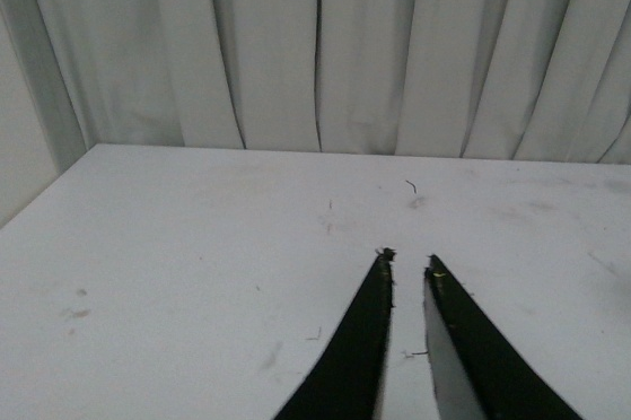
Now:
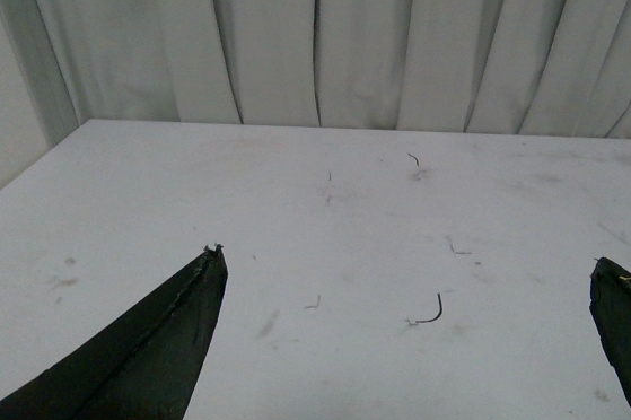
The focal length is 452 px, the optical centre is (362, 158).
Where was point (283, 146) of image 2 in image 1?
[285, 172]
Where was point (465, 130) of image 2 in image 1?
[462, 156]
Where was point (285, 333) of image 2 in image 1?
[287, 366]
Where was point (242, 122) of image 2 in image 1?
[244, 147]
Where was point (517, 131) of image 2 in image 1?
[512, 157]
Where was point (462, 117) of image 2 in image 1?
[458, 143]
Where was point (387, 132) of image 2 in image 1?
[386, 158]
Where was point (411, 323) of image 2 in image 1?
[407, 355]
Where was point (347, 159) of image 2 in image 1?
[346, 186]
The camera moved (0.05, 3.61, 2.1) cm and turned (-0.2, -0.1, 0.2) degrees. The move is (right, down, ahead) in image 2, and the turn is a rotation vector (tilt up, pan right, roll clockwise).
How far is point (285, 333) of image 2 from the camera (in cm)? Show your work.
In image 1: (287, 366)
Lens distortion: small
Without the rotation = (287, 366) rotated by (0.2, 0.1, -0.2) degrees = (289, 364)
Shift in y = 364 − 333 = 31 px
Pixels from centre = 364 − 158 = 206 px
Depth = (focal length × move down − pixels from centre × move ahead) ÷ shift = (452 × 3.61 − 206 × 2.1) ÷ 31 = (1631.72 − 432.6) ÷ 31 = 1199.12 ÷ 31 = 38.7 cm
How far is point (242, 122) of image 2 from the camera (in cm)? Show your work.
In image 1: (244, 147)
Lens distortion: small
Without the rotation = (244, 147) rotated by (0.2, 0.1, -0.2) degrees = (245, 146)
Shift in y = 146 − 122 = 24 px
Pixels from centre = 146 − 158 = -12 px
Depth = (focal length × move down − pixels from centre × move ahead) ÷ shift = (452 × 3.61 − (-12) × 2.1) ÷ 24 = (1631.72 − (-25.2)) ÷ 24 = 1656.92 ÷ 24 = 69.0 cm
